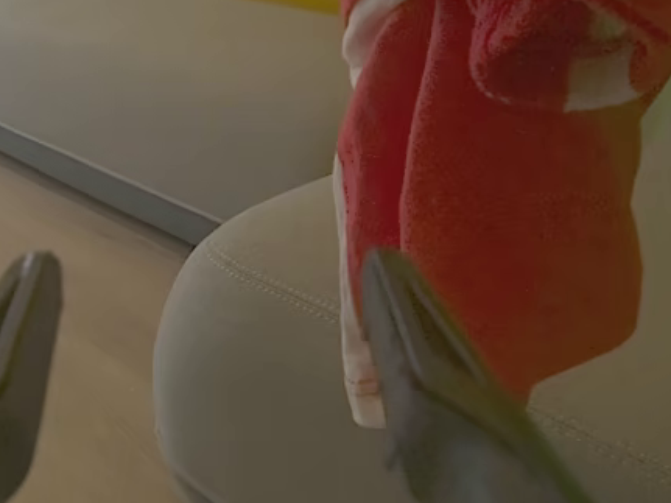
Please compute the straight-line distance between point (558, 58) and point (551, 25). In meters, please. Approximately 0.009 m.
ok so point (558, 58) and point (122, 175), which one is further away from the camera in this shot Point (122, 175).
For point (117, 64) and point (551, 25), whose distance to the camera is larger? It's point (117, 64).
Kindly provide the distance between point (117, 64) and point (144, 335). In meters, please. The distance is about 0.478 m.
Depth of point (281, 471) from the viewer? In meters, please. That's 0.633 m.
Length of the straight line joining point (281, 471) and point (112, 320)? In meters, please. Estimated: 0.567 m.
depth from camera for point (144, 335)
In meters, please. I'd estimate 1.087 m.
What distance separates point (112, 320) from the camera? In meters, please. Roughly 1.116 m from the viewpoint.
